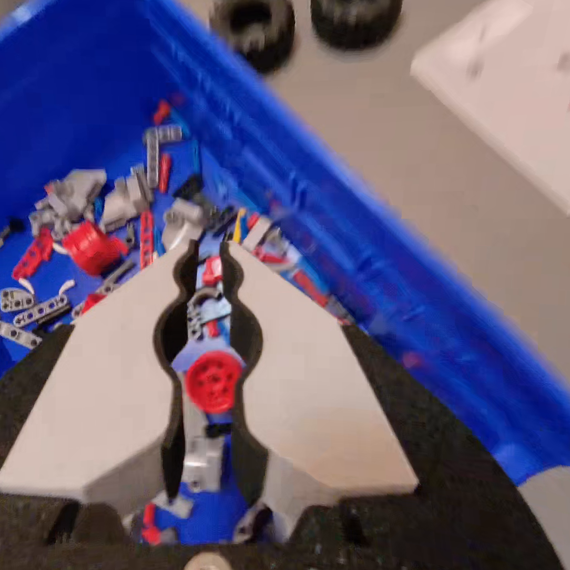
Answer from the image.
Q: Judge whether the spot at pixel (392, 320) lies more than 18 inches away from the camera. Return a boolean.
A: false
Q: Which is farther from the spot the photo was taken from, the spot at pixel (500, 341) or the spot at pixel (532, 321)?
A: Farther: the spot at pixel (532, 321)
Q: What distance is the spot at pixel (192, 254) from the camera at?
A: I'd estimate 4.9 inches.
Q: is the spot at pixel (0, 283) closer than 4 inches to the camera
Return a boolean.
A: false
Q: Could you estimate how far the spot at pixel (16, 204) is from the camera?
A: It's about 10.0 inches away.
Q: the depth at the spot at pixel (449, 339)?
A: Looks like 6.9 inches.
